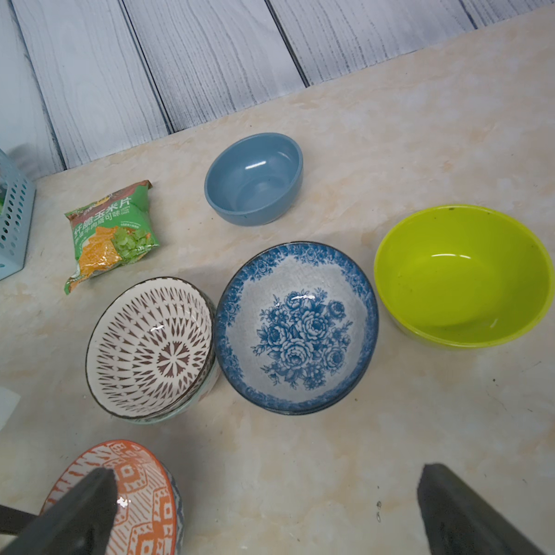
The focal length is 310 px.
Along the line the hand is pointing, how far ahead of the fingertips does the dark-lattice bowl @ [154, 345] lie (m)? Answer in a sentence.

Measured along the approach axis, the fingertips are short of the dark-lattice bowl @ [154, 345] by 0.172 metres.

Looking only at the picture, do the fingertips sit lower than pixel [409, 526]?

No.

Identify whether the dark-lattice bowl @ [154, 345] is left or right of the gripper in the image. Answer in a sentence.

The lateral correction needed for the dark-lattice bowl @ [154, 345] is to the left.

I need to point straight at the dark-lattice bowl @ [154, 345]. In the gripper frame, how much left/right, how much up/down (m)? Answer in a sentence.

Aligning the claw with the dark-lattice bowl @ [154, 345] in the gripper's frame takes 0.102 metres left and 0.083 metres down.

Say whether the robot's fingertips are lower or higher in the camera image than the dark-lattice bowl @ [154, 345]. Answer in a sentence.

In the camera image, the robot's fingertips appear lower than the dark-lattice bowl @ [154, 345].

